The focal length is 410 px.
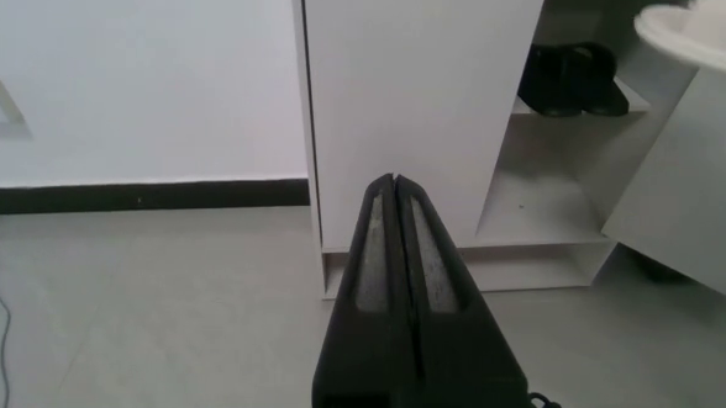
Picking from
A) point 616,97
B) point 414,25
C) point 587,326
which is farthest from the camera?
point 587,326

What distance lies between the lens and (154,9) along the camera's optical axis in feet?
2.208

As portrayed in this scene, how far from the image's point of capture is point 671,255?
2.130 ft

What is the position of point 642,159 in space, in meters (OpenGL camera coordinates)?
(0.438, 0.070, -0.629)

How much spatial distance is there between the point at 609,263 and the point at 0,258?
130.2 cm

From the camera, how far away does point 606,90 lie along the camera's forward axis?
61.0 centimetres

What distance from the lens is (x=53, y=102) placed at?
2.521 ft

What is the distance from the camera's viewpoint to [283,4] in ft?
2.217

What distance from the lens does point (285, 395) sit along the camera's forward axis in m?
0.661

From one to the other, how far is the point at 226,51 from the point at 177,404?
604 millimetres

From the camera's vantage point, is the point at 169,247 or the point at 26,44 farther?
the point at 169,247

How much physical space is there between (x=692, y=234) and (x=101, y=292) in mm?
1044

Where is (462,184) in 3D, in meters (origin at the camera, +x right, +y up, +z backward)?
(0.147, 0.029, -0.595)

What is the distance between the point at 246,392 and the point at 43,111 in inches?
26.14

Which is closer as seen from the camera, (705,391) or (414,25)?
(414,25)

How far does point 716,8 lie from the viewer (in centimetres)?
33.0

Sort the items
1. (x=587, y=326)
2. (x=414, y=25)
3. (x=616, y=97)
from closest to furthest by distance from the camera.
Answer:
1. (x=414, y=25)
2. (x=616, y=97)
3. (x=587, y=326)

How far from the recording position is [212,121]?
2.686 ft

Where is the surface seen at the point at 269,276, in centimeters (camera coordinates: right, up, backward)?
(-19.0, -14.9, -82.4)

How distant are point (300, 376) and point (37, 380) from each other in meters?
0.441

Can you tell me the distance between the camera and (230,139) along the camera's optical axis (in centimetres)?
84.9

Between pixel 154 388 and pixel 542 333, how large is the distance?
0.690 meters
